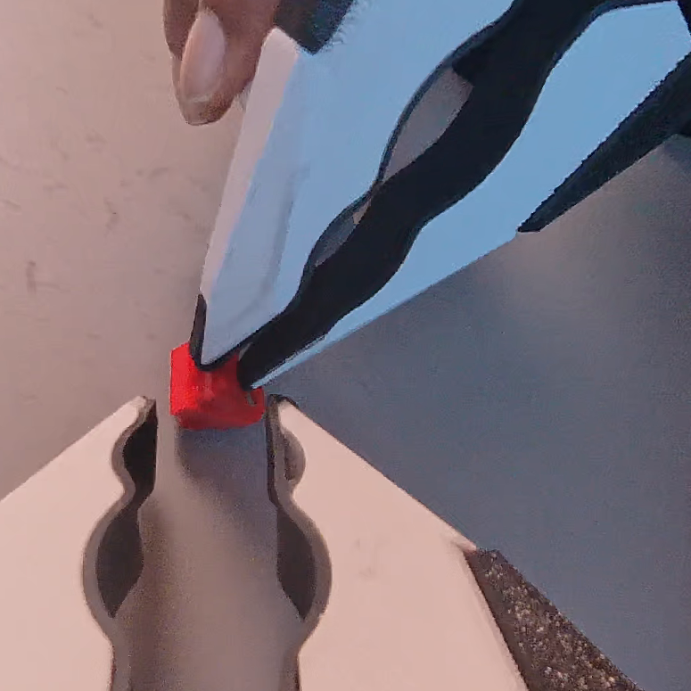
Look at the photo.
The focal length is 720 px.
The point at <205, 287> appears at a camera distance of 0.148 metres.
The distance between the lens and the point at <47, 260> is 0.165 metres.
Of the point at <655, 86> and the point at <140, 69>, the one with the larger depth is the point at <140, 69>.
